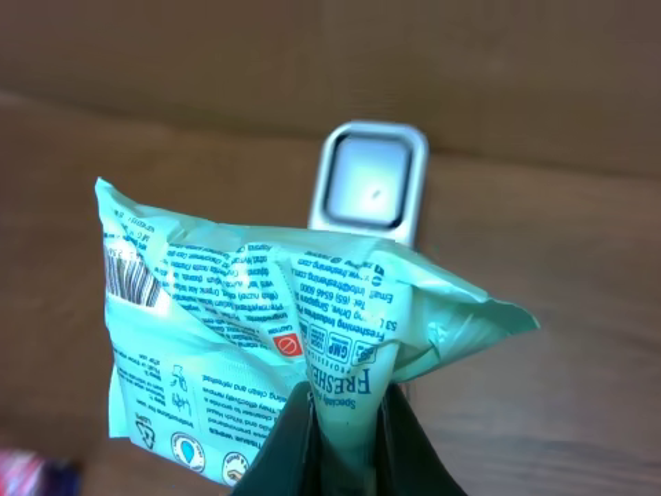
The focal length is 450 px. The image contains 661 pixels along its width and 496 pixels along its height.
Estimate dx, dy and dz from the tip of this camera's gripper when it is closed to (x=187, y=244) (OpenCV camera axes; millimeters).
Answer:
(-35, -35, 6)

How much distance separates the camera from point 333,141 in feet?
1.320

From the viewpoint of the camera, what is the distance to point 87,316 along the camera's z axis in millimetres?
461

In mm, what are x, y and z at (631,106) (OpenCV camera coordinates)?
(263, -123, 377)

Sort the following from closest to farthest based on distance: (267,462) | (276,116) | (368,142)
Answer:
(267,462) < (368,142) < (276,116)

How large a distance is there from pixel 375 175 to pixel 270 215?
141mm

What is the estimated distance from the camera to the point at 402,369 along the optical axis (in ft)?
0.289

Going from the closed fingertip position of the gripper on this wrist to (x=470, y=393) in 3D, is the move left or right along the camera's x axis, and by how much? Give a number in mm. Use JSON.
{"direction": "right", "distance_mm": 110}

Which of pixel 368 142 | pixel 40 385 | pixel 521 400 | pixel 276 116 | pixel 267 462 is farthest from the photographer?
pixel 276 116

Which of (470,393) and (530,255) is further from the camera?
(530,255)

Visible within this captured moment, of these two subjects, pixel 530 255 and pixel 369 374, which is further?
pixel 530 255

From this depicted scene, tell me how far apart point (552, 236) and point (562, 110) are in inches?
4.57

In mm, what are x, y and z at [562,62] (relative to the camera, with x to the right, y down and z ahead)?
(193, -154, 362)

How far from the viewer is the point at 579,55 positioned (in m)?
0.353

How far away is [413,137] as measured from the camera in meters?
0.393

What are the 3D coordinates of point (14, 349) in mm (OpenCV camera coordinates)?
(-317, 102, 457)

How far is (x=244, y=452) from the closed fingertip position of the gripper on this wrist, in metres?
0.026

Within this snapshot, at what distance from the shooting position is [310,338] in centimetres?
8.2

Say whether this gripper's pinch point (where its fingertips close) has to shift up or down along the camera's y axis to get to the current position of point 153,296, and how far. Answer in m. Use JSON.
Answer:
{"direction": "up", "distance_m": 0.023}

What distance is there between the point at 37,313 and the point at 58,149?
9.39 inches

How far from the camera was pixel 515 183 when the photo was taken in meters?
0.445

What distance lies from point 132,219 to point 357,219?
0.923ft

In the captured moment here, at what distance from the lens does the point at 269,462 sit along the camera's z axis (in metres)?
0.063

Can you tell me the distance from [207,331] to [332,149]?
320 mm

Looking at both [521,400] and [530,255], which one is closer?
[521,400]

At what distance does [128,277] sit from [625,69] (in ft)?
1.331

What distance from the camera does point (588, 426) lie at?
1.084 feet
